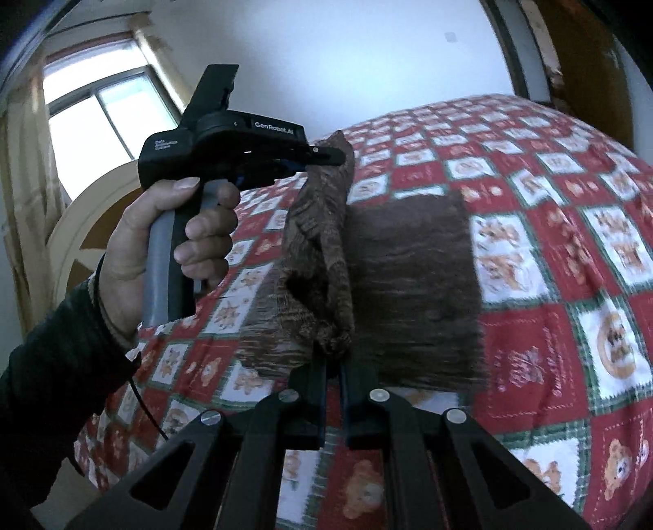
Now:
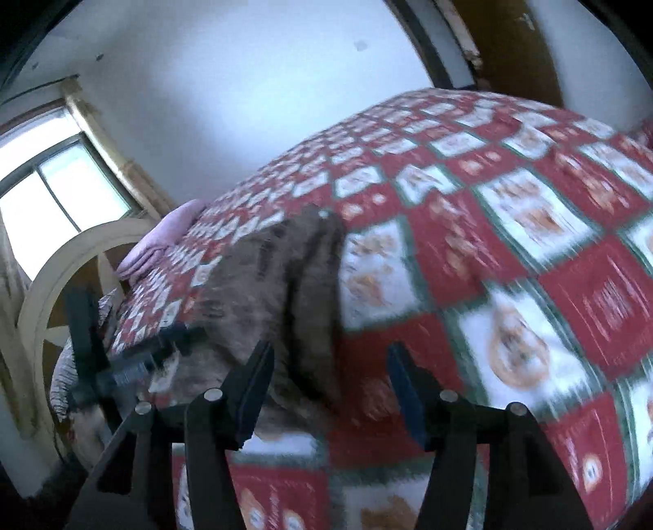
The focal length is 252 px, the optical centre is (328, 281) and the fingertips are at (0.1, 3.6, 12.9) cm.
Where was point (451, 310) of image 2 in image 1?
[574, 306]
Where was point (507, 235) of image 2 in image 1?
[608, 258]
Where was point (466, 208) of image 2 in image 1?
[576, 225]
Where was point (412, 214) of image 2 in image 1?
[530, 214]
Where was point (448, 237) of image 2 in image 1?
[567, 245]
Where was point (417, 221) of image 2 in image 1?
[536, 222]
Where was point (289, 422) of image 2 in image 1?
[436, 381]
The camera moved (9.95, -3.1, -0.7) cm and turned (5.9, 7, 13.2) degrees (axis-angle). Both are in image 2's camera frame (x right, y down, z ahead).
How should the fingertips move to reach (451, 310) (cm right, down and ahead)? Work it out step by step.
Same point in image 1: (574, 306)
Lens distortion: too large to triangulate
Estimated depth ≈ 16.2 cm
Right of the camera ≈ 8.7 cm
Down from the camera ≈ 2.1 cm
Offset = (right, down, depth) - fingertips = (8.7, 2.1, 16.2) - (0.1, 3.6, 12.9) = (8.6, -1.5, 3.3) cm
If I closed now, would that point be between the fingertips? no
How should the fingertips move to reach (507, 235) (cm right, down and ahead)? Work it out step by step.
Same point in image 1: (608, 258)
Lens distortion: too large to triangulate
Estimated depth ≈ 17.3 cm
Right of the camera ≈ 15.3 cm
Down from the camera ≈ -3.9 cm
Offset = (right, down, depth) - fingertips = (15.3, -3.9, 17.3) - (0.1, 3.6, 12.9) = (15.2, -7.5, 4.4) cm
If I closed now, would that point be between the fingertips? no
